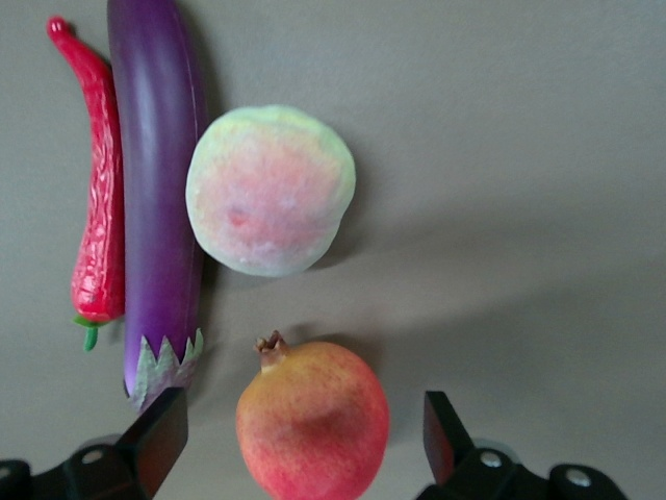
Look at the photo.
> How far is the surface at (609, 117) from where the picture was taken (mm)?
Around 202 mm.
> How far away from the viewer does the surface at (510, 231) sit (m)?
Looks like 0.216 m.
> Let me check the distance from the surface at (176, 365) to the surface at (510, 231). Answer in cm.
Roughly 19.5 cm.
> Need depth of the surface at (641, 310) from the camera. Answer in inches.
Looks like 8.5 in.
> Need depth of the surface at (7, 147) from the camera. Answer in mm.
233 mm, roughly.
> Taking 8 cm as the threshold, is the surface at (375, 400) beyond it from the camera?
Yes
